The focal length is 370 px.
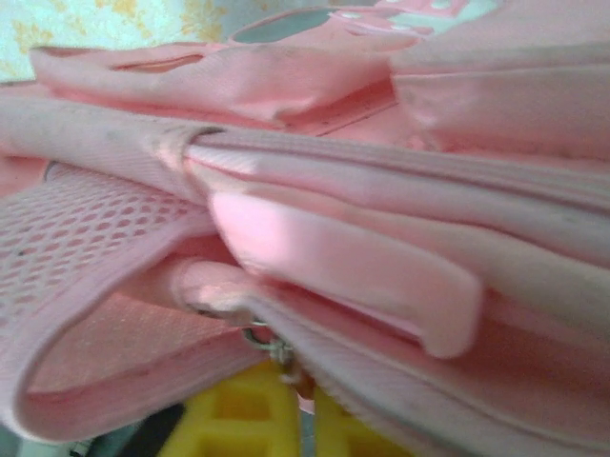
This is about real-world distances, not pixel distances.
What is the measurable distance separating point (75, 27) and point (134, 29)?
0.235 feet

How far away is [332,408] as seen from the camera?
6.2cm

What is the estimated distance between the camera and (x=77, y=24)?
1.411ft

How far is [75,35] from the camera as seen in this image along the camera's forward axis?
441 millimetres

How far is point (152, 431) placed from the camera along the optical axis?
0.188 ft

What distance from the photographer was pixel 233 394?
0.227ft

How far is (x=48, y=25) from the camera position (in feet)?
1.426

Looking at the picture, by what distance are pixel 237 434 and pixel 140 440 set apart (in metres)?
0.014

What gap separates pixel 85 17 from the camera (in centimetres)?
42.3

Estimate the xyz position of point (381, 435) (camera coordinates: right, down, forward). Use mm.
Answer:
(11, 33, 58)

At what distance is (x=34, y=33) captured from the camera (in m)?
0.445

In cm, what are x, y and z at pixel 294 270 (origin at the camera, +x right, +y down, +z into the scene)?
(-0.2, 0.8, 6.4)

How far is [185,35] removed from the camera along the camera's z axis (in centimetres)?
42.7

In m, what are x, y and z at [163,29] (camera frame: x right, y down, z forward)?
(-0.167, -0.225, 0.425)

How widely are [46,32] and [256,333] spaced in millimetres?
543
